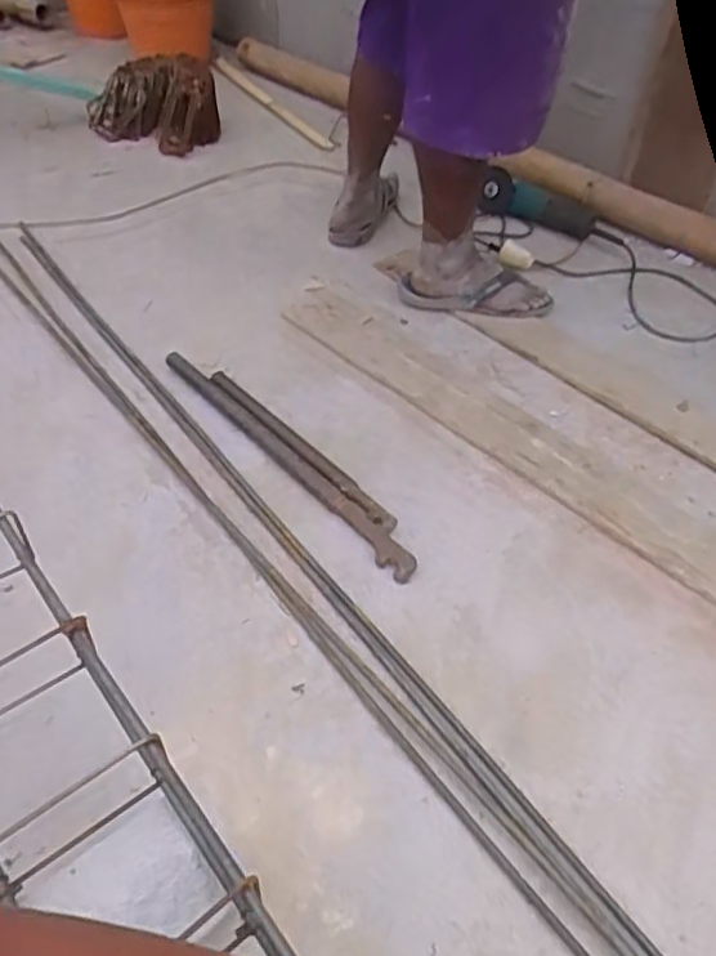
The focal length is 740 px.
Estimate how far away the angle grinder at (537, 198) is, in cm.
156.2
